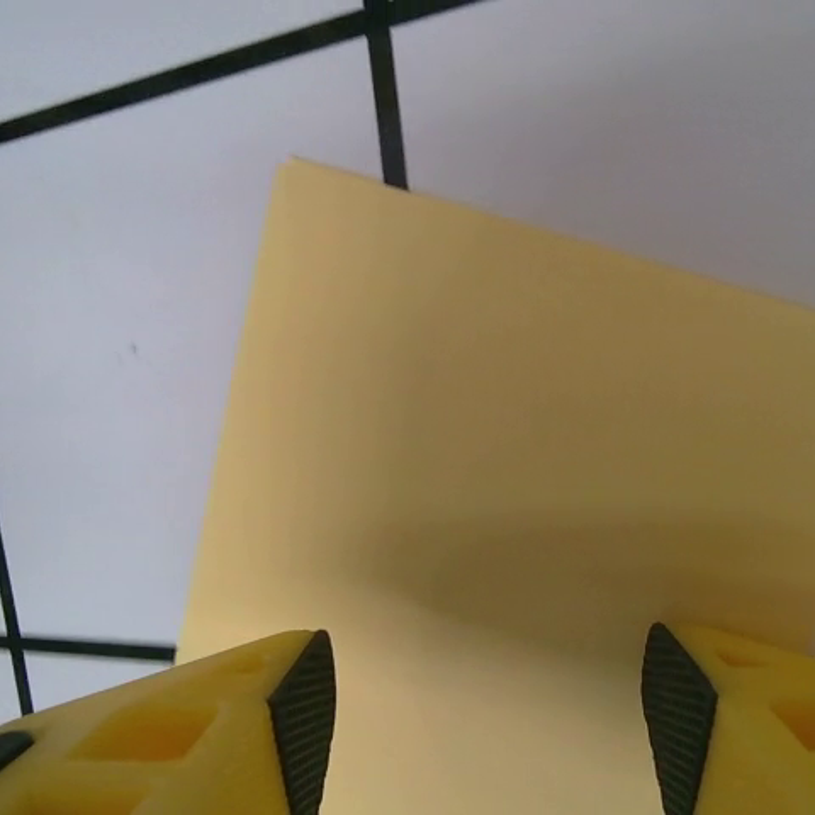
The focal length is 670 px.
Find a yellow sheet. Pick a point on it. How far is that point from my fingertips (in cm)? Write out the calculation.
Where the fingertips would meet: at (489, 662), depth ≈ 9.3 cm
Yellow sheet: at (515, 442), depth ≈ 9.8 cm
Ahead = object depth − fingertip depth = 9.8 − 9.3 = 0.5 cm
Right of the fingertips ≈ 0.4 cm
Down from the fingertips ≈ -3.0 cm
Distance = √(ahead² + right² + down²) = √(0.5² + 0.4² + (-3.0)²) = 3.1 cm
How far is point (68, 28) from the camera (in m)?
0.115
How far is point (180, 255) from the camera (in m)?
0.113
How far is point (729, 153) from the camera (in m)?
0.084
